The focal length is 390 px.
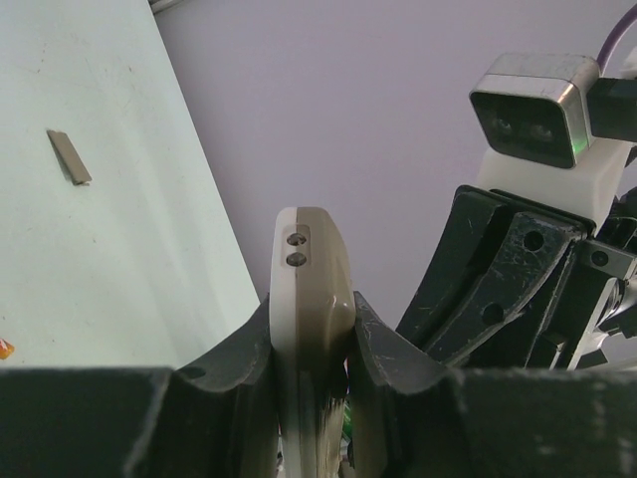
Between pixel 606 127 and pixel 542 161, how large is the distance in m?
0.03

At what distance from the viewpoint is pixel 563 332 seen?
0.17 m

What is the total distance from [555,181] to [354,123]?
2.117 ft

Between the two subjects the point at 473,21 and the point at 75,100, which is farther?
the point at 473,21

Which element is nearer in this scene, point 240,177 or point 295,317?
point 295,317

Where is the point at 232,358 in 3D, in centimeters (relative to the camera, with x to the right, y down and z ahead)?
(-1.9, 2.5, 8.4)

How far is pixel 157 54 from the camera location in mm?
701

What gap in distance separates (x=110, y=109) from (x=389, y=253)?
21.65 inches

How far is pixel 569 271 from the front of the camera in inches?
6.37

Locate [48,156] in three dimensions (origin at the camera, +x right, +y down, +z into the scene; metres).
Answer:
(-0.264, -0.082, 0.371)

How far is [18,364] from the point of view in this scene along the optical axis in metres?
0.28

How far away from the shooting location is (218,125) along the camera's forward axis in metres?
0.82

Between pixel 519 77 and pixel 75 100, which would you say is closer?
pixel 519 77

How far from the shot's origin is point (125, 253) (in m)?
0.44

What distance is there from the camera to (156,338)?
1.441 ft

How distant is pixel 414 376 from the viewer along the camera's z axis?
0.07 m

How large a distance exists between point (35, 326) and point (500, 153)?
1.146 ft

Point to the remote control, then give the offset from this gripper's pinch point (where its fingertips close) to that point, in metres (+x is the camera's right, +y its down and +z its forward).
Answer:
(311, 279), offset (-0.001, -0.008, -0.053)
